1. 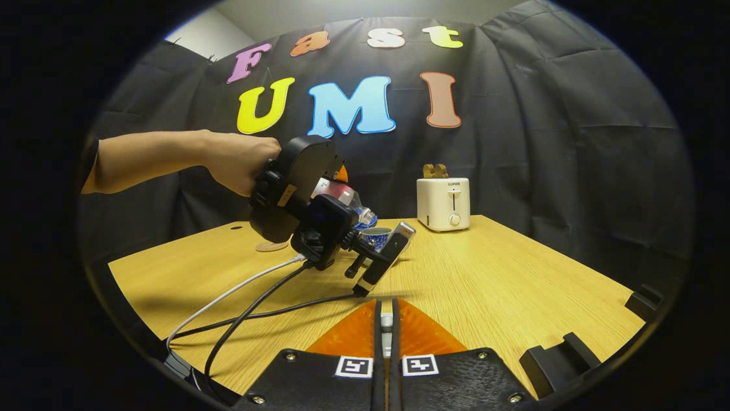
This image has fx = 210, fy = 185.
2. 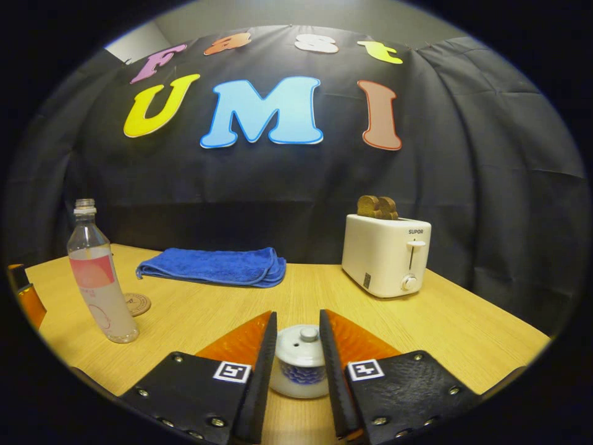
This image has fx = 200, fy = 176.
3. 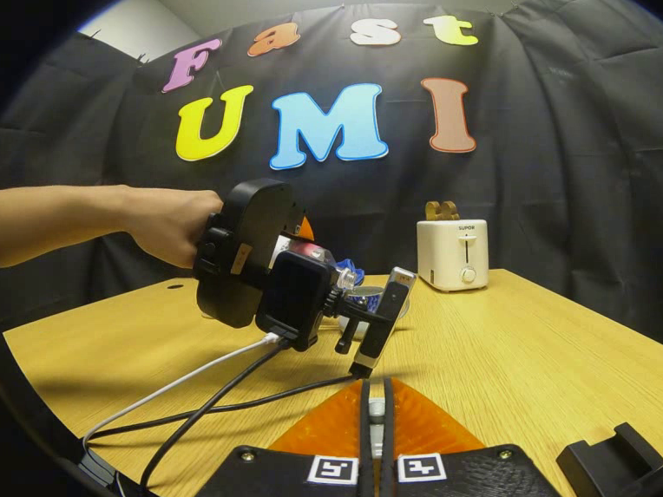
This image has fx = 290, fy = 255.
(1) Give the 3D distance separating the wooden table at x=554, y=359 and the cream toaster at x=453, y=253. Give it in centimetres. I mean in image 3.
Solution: 33.2
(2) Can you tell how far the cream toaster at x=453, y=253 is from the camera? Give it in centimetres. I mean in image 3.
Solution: 50.5
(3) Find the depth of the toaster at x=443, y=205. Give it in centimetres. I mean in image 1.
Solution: 51.5
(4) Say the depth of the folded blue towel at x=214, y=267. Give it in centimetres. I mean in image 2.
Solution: 41.0
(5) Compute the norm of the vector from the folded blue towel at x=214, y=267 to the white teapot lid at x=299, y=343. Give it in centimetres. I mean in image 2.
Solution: 34.6
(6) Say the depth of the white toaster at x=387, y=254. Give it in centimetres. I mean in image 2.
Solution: 31.2
